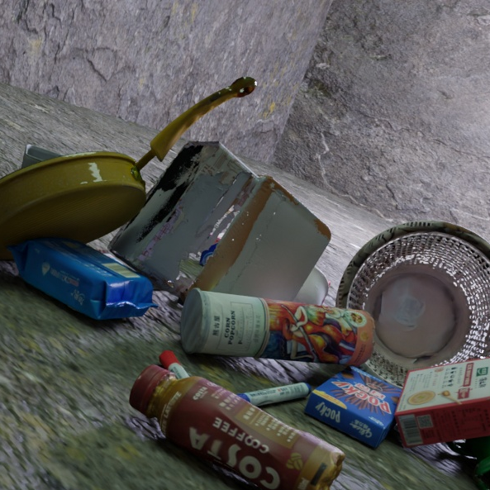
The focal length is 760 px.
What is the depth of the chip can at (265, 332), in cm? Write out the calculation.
Opposite edges: (180, 320), (373, 336)
Actual size across the view: about 21.9 cm
Apparent size = sqrt((373 - 180)^2 + (336 - 320)^2) = 194 px
Depth = focal length * actual size / apparent size = 760 * 21.9 / 194 = 85.8 cm
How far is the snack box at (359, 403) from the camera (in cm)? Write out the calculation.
Opposite edges: (311, 391), (389, 430)
Actual size across the view: about 9.6 cm
Apparent size = sqrt((389 - 311)^2 + (430 - 391)^2) = 87 px
Depth = focal length * actual size / apparent size = 760 * 9.6 / 87 = 83.9 cm
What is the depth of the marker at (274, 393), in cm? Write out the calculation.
Opposite edges: (243, 399), (311, 386)
Actual size across the view: about 7.0 cm
Apparent size = sqrt((311 - 243)^2 + (399 - 386)^2) = 69 px
Depth = focal length * actual size / apparent size = 760 * 7.0 / 69 = 77.1 cm
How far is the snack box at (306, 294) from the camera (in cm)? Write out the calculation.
Opposite edges: (198, 257), (329, 289)
Actual size across the view: about 21.4 cm
Apparent size = sqrt((329 - 198)^2 + (289 - 257)^2) = 135 px
Depth = focal length * actual size / apparent size = 760 * 21.4 / 135 = 120.5 cm
